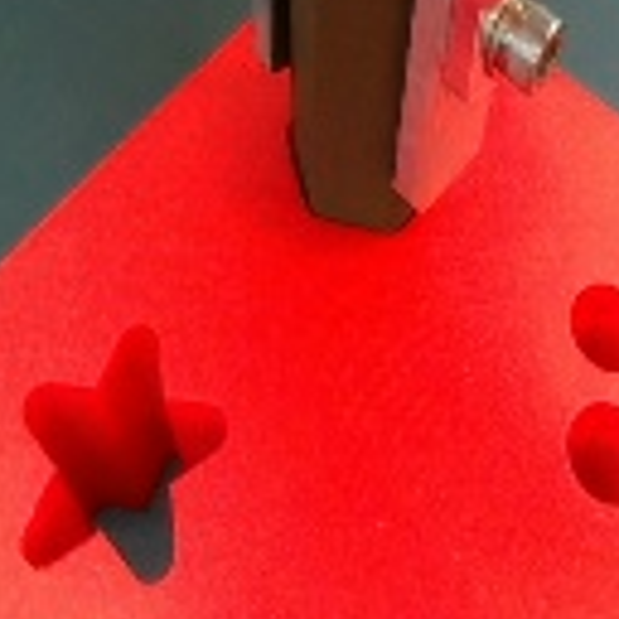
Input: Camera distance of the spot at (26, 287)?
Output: 145 millimetres
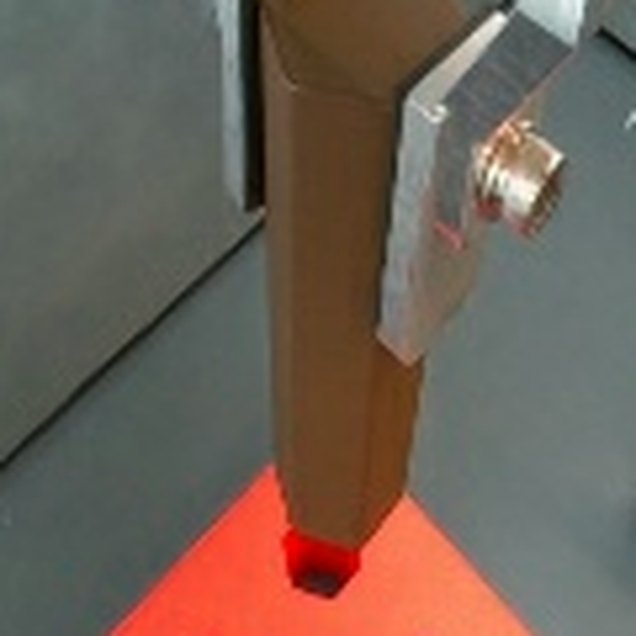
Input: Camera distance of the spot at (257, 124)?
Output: 148 millimetres
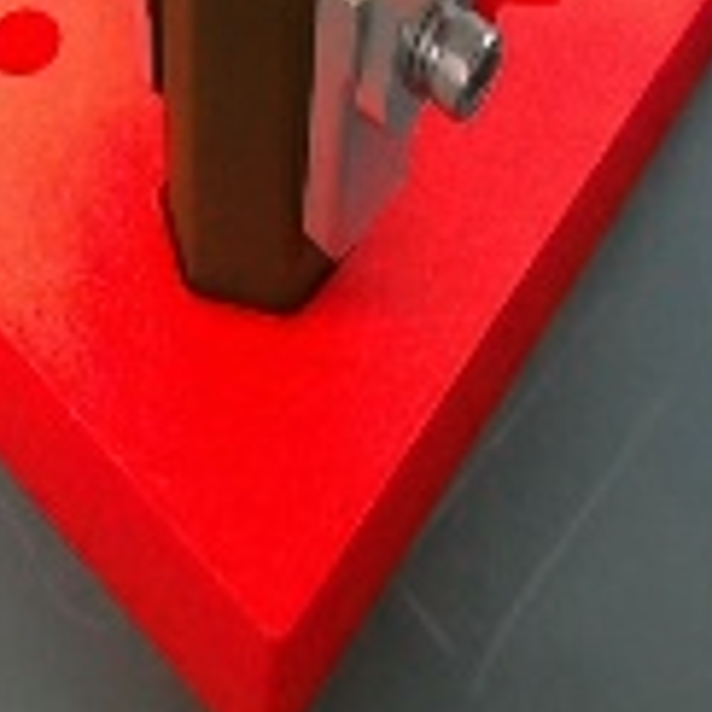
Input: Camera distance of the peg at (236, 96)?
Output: 126 millimetres
